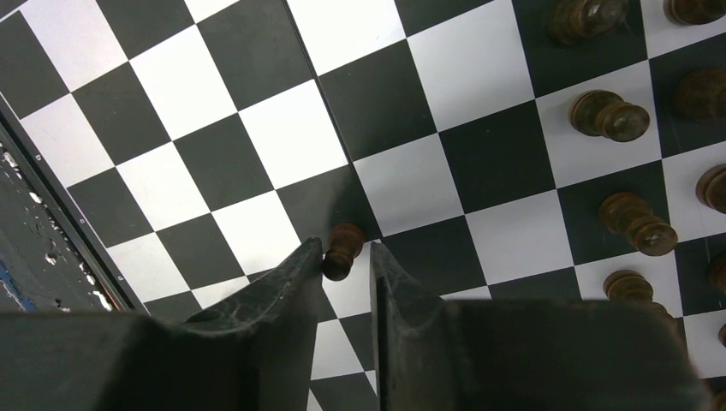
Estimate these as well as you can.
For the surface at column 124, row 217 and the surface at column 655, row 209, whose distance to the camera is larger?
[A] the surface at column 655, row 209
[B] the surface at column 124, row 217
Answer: [B] the surface at column 124, row 217
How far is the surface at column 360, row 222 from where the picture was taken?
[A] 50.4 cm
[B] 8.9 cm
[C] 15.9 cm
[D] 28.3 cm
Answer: [C] 15.9 cm
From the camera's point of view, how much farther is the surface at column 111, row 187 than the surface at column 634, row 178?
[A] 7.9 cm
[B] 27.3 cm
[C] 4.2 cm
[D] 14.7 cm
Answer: [C] 4.2 cm
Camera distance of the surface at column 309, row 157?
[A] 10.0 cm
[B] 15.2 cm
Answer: [B] 15.2 cm
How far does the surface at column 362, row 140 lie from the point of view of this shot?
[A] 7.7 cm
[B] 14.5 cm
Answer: [B] 14.5 cm
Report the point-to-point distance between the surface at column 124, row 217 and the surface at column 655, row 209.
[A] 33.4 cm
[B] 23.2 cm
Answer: [B] 23.2 cm
